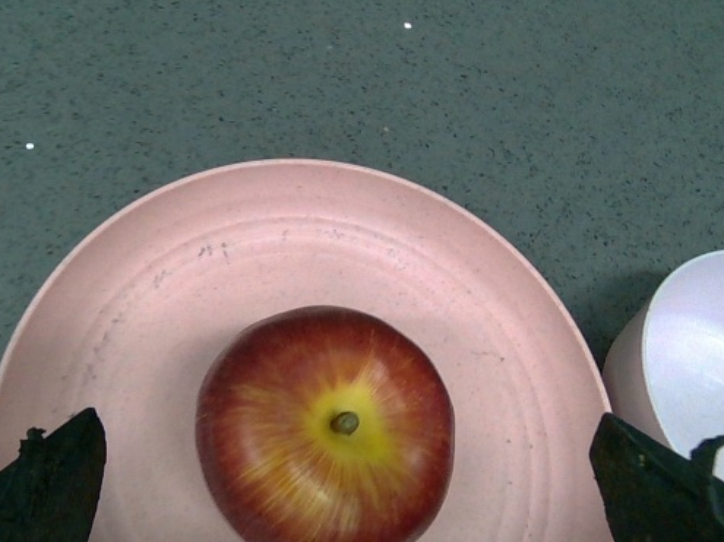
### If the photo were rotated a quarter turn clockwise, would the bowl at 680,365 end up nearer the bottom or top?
bottom

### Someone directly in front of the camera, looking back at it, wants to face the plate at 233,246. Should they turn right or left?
right

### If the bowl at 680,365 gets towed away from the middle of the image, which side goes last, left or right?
left

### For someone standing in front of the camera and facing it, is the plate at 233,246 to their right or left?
right

